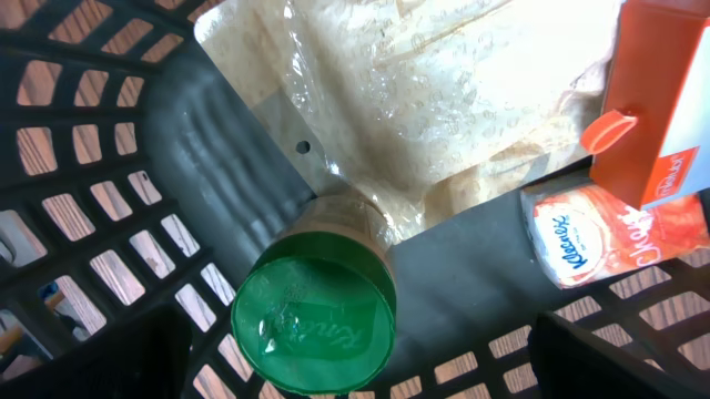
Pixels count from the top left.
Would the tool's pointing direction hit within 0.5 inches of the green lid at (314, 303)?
no
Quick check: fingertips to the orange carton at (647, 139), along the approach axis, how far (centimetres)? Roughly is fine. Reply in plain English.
Measured along the approach axis, the fingertips are short of the orange carton at (647, 139) by 6 centimetres.
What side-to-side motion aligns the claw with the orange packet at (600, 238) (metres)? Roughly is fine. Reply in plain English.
The arm's lateral step to align the jaws with the orange packet at (600, 238) is 0.12 metres to the right.
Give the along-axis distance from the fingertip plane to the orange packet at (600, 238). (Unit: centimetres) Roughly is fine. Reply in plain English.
The orange packet at (600, 238) lies ahead of the gripper tips, along the gripper axis, by 8 centimetres.
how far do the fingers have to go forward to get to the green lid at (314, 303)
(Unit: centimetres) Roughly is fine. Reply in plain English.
The approach depth from the fingertips to the green lid at (314, 303) is about 4 centimetres.
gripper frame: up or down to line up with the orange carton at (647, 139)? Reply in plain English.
In the end effector's frame, pointing straight at the orange carton at (647, 139) requires the gripper to move up.
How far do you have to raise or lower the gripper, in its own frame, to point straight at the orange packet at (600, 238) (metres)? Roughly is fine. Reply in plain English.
The up/down offset of the orange packet at (600, 238) from the tool axis, in gripper coordinates, is 0.02 metres down.
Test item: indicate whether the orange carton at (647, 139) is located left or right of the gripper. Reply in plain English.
Relative to my fingers, the orange carton at (647, 139) is on my right.
